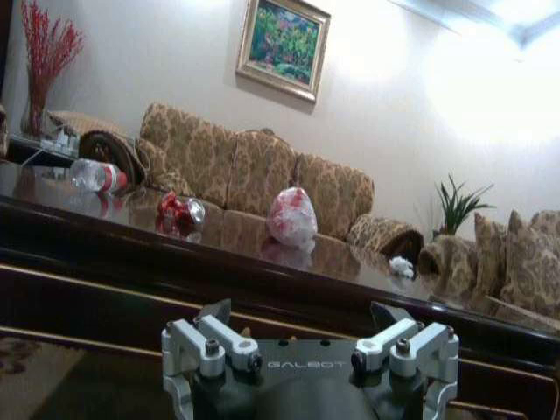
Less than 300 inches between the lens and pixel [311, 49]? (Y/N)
Y
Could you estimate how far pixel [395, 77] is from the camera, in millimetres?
3043 millimetres
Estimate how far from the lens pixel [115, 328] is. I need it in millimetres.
618 millimetres
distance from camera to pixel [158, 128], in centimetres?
234 centimetres
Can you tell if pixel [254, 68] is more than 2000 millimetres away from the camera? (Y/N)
Y
